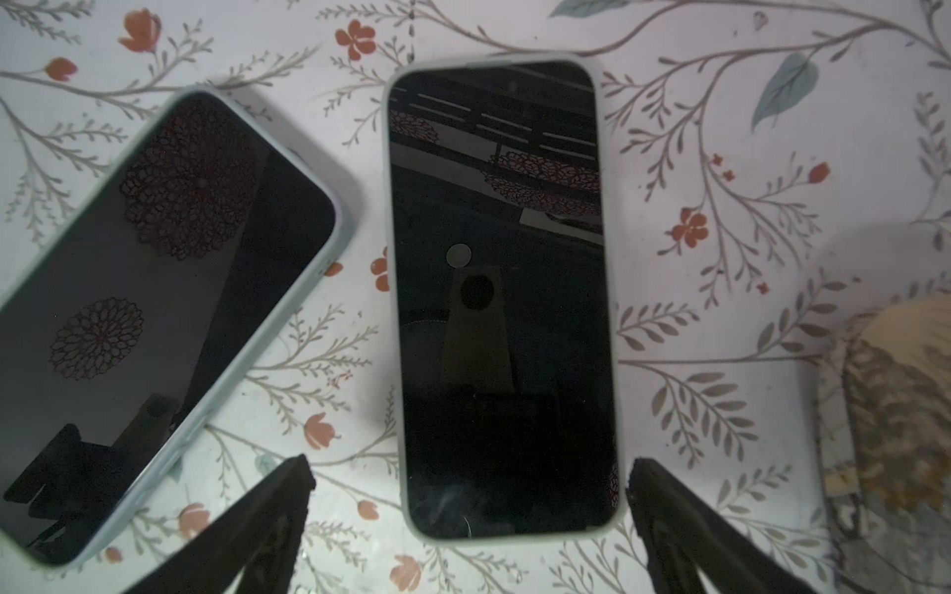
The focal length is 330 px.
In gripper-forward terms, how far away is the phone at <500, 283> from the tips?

4.4 centimetres.

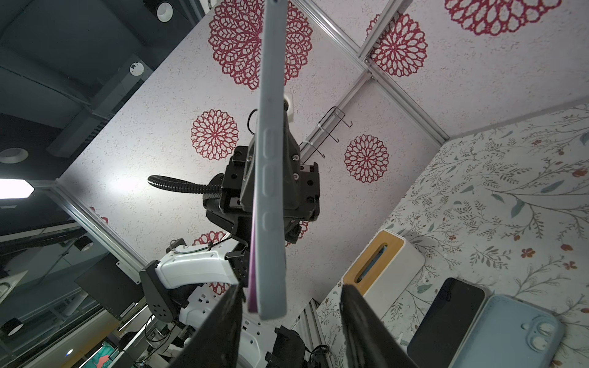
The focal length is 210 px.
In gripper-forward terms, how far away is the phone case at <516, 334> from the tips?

9.3 centimetres.

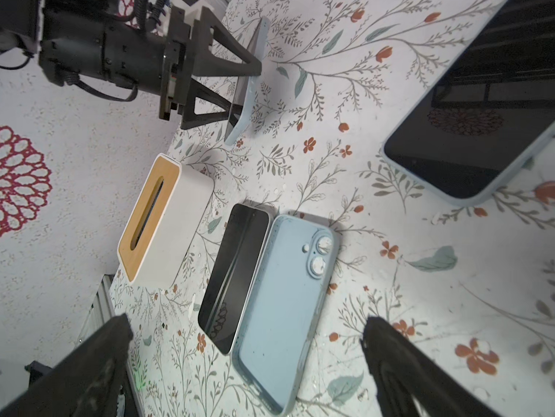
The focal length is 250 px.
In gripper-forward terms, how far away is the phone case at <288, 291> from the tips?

10.6 centimetres.

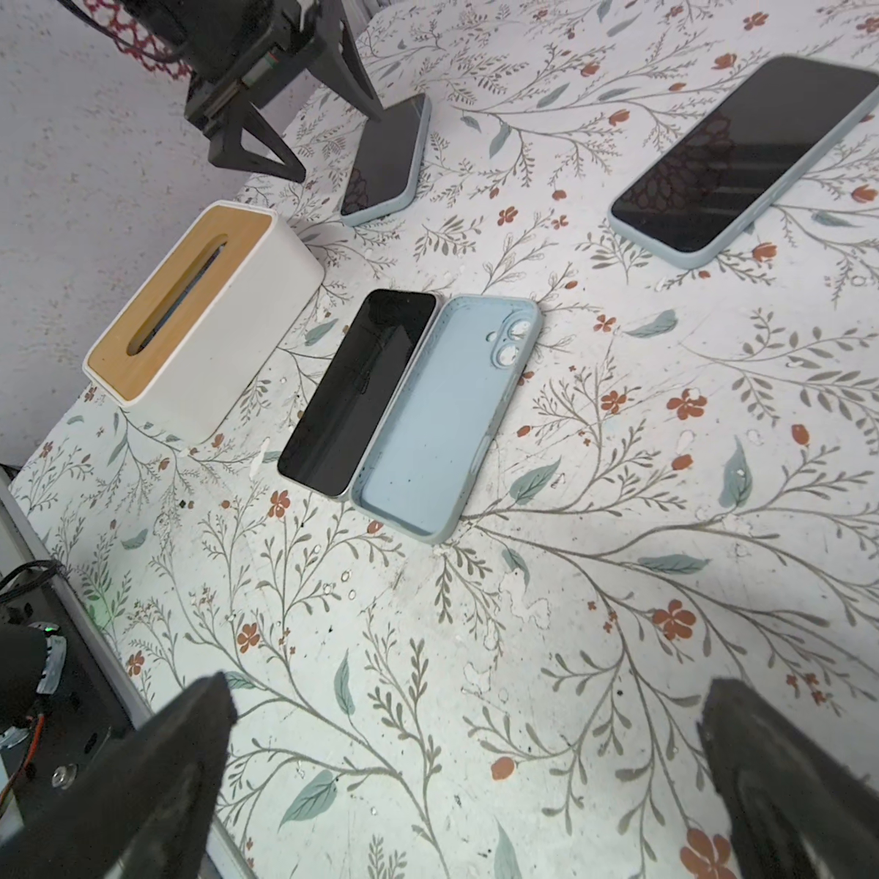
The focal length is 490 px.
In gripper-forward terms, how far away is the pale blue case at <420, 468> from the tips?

19.0 centimetres.

